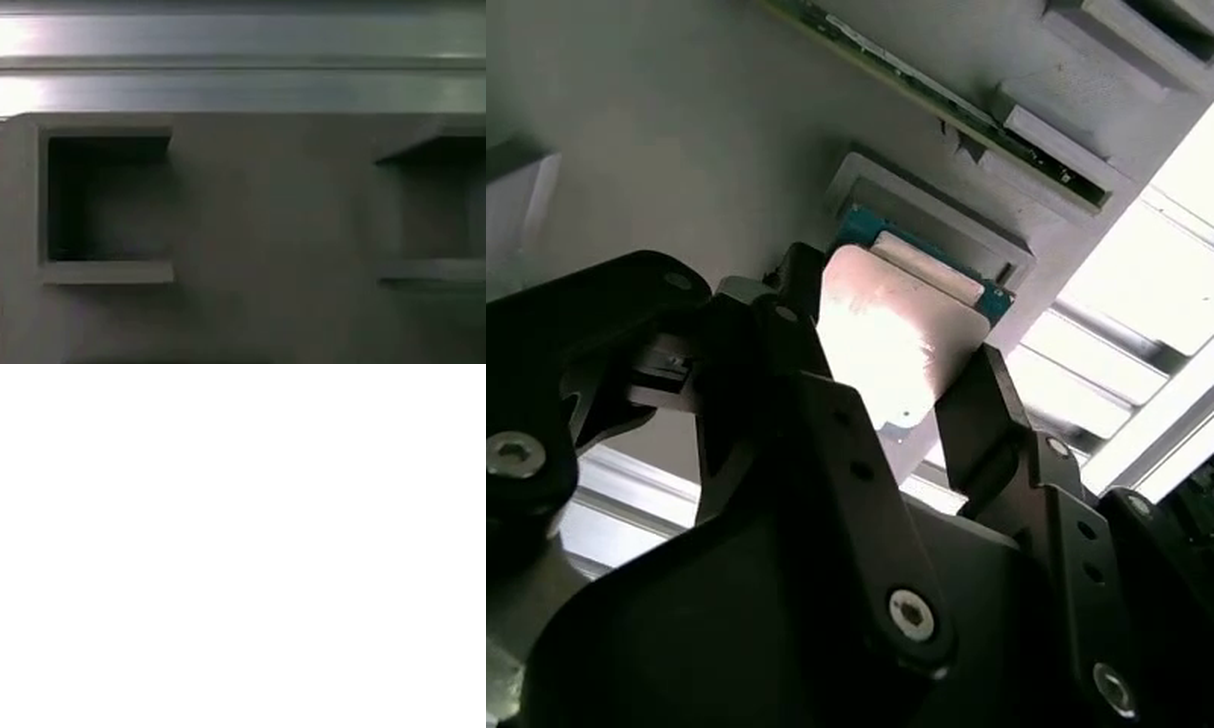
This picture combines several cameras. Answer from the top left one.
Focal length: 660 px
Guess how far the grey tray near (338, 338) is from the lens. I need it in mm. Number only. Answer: 189
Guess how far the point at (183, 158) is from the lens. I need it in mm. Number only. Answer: 188
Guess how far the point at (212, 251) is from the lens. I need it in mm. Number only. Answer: 186
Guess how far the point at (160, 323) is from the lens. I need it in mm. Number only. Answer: 181
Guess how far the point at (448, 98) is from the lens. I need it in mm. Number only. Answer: 212
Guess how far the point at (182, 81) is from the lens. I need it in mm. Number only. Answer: 198
